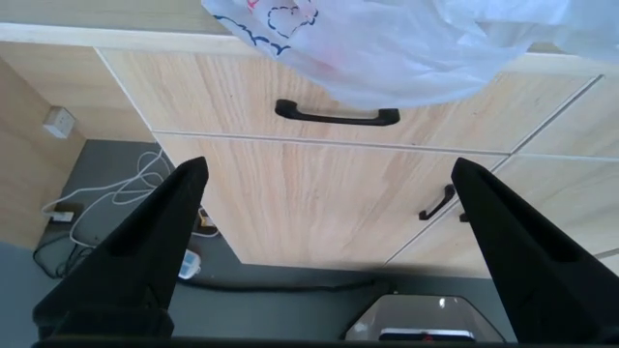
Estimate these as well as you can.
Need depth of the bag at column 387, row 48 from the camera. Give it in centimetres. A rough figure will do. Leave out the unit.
20

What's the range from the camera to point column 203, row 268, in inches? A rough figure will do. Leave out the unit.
41

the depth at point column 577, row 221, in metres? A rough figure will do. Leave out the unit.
0.58

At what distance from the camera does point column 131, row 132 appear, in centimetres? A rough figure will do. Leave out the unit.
116

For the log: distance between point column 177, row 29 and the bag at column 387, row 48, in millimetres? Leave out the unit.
178

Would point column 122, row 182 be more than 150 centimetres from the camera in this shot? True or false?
False

